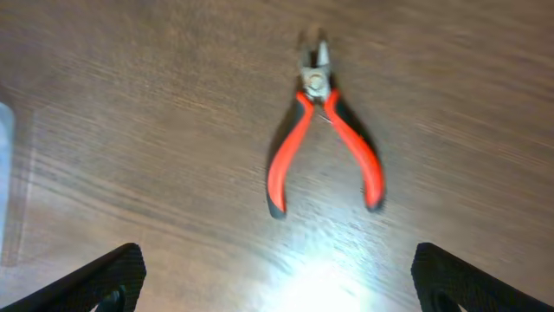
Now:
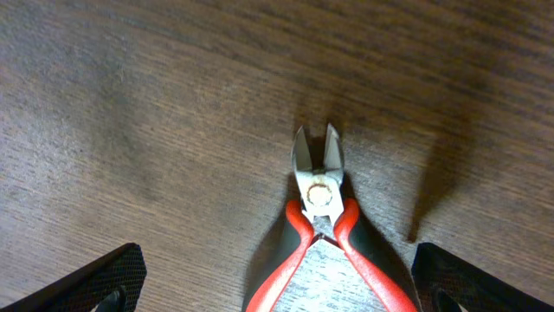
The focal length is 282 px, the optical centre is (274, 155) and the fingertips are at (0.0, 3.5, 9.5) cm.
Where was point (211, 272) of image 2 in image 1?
[244, 152]
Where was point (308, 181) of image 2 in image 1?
[309, 73]
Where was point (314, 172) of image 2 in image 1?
[313, 67]
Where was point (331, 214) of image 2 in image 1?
[323, 95]
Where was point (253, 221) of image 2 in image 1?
[274, 110]
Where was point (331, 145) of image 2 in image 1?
[322, 51]
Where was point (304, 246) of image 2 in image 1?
[308, 115]
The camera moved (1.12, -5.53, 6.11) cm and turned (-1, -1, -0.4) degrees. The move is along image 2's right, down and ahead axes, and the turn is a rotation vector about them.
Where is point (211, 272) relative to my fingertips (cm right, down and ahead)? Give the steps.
In image 1: (244, 152)
Lens distortion: small
Without the rotation = (244, 152) rotated by (1, 1, 0.4) degrees = (249, 147)
Shift in y = 147 - 272 = -125 px
Pixels from centre = 147 - 155 = -8 px
Depth = (focal length · move down - pixels from centre · move ahead) / shift = (282 · (-5.53) - (-8) · 6.11) / (-125) = (-1559.46 - (-48.88)) / (-125) = -1510.58 / (-125) = 12.1 cm
Right of the camera = (x - centre x) · depth / focal length = (211 - 274) · 12.1 / 282 = -2.7 cm
Down from the camera = (y - centre y) · depth / focal length = (272 - 155) · 12.1 / 282 = 5.0 cm
Offset = (right, down, depth) - fingertips = (-2.7, 5.0, 12.1) - (0.0, 3.5, 9.5) = (-2.7, 1.5, 2.6) cm
Between the fingers? no
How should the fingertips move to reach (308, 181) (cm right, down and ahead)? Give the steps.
In image 1: (309, 73)
Lens distortion: small
Without the rotation = (309, 73) rotated by (1, 1, 0.4) degrees = (315, 68)
Shift in y = 68 - 181 = -113 px
Pixels from centre = 68 - 155 = -87 px
Depth = (focal length · move down - pixels from centre · move ahead) / shift = (282 · (-5.53) - (-87) · 6.11) / (-113) = (-1559.46 - (-531.57)) / (-113) = -1027.89 / (-113) = 9.1 cm
Right of the camera = (x - centre x) · depth / focal length = (308 - 274) · 9.1 / 282 = 1.1 cm
Down from the camera = (y - centre y) · depth / focal length = (181 - 155) · 9.1 / 282 = 0.8 cm
Offset = (right, down, depth) - fingertips = (1.1, 0.8, 9.1) - (0.0, 3.5, 9.5) = (1.1, -2.7, -0.4) cm
Between the fingers? no
